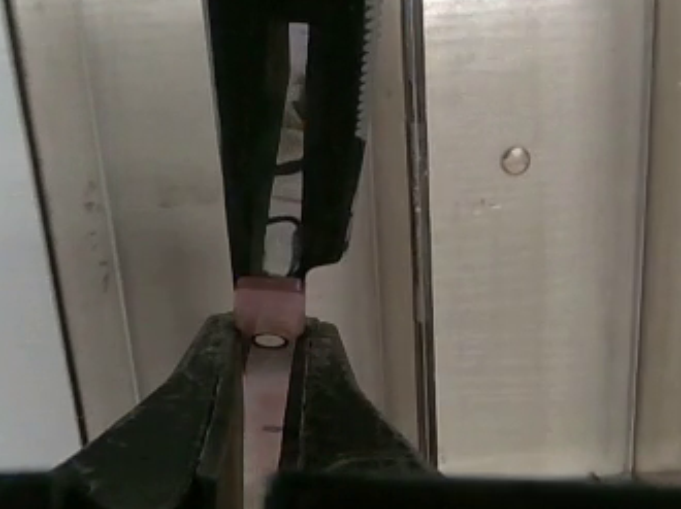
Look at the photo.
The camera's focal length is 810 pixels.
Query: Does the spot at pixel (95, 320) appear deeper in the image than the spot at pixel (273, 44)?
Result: Yes.
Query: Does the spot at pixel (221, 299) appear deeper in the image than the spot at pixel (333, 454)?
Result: Yes.
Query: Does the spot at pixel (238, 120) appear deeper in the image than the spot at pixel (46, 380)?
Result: No.
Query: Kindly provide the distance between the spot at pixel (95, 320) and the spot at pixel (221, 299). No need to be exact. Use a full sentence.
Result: The real-world distance between the spot at pixel (95, 320) and the spot at pixel (221, 299) is approximately 37 mm.
